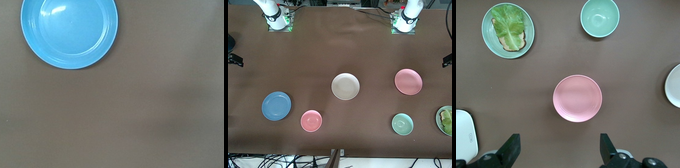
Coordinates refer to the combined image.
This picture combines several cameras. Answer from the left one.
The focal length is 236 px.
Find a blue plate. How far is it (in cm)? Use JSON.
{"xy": [69, 19], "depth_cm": 49.9}
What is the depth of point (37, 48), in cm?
50.2
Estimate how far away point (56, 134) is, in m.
0.562
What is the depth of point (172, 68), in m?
0.532
